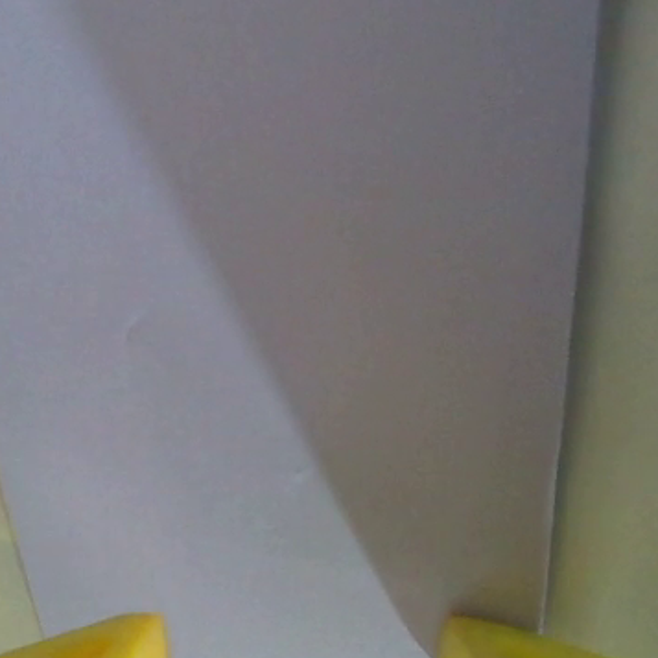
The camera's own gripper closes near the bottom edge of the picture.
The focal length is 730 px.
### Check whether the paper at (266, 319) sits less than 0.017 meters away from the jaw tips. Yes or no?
No.

